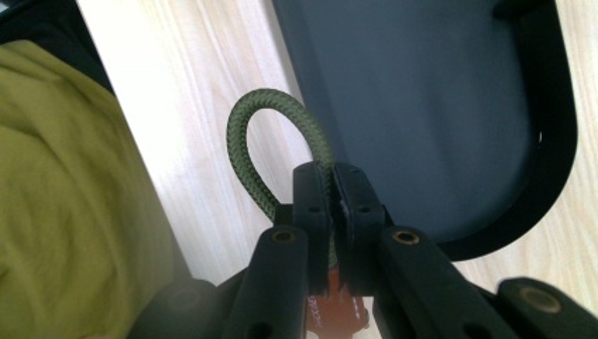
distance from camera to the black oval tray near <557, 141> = 0.195 m.
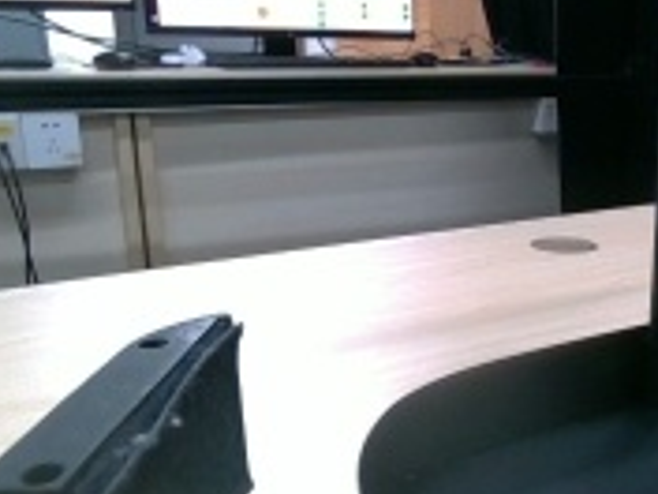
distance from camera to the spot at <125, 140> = 1.448 m.
